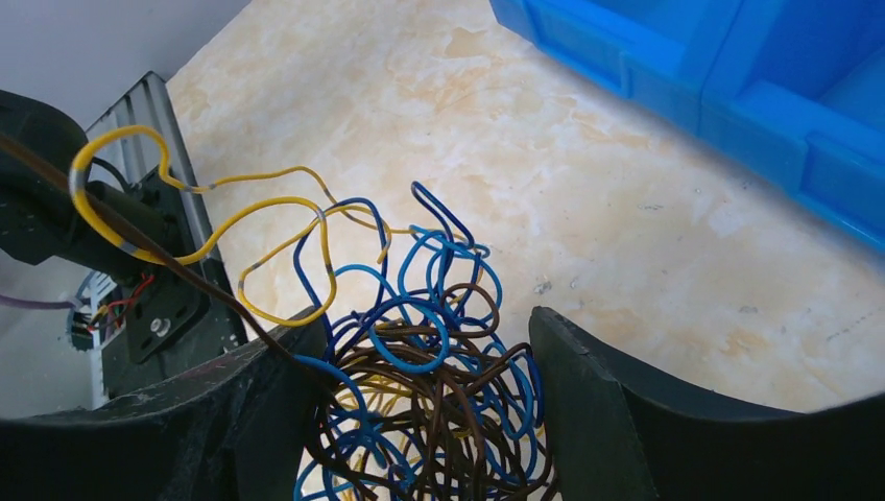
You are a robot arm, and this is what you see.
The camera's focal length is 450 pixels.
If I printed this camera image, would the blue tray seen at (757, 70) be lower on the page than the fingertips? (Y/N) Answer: N.
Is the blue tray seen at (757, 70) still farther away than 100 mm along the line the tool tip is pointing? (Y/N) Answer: N.
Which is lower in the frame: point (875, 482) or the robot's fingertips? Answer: Point (875, 482).
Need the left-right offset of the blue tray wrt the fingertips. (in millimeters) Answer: 114 mm right.
